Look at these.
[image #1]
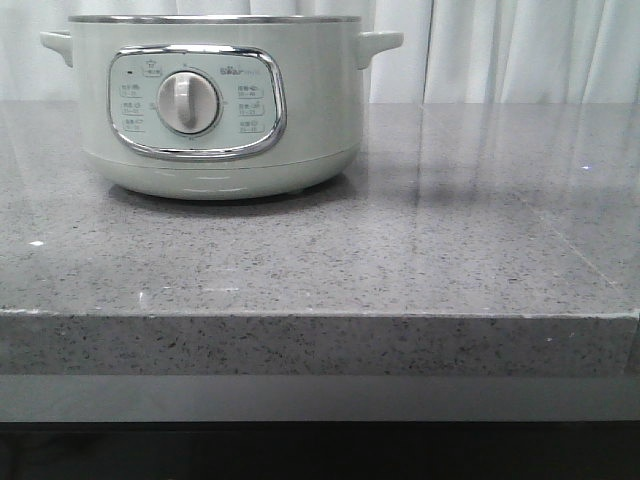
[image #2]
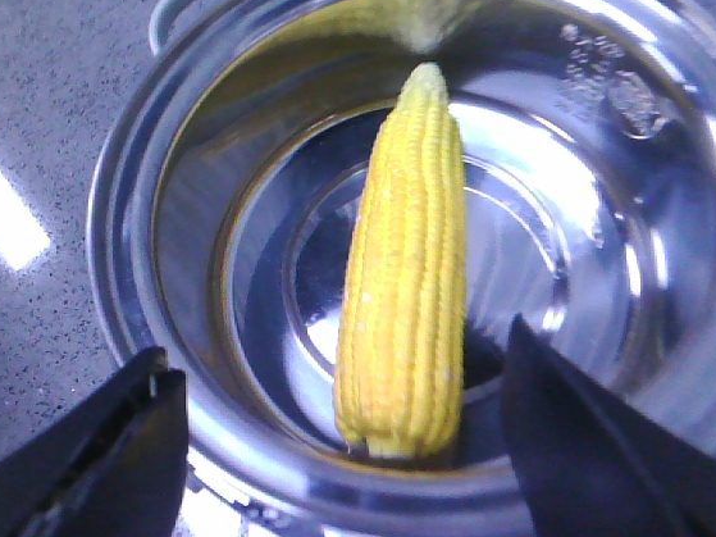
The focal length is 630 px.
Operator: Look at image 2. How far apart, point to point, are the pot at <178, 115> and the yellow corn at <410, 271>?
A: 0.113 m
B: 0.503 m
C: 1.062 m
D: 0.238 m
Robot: A: 0.113 m
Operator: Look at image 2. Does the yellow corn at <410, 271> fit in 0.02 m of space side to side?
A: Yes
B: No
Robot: B: No
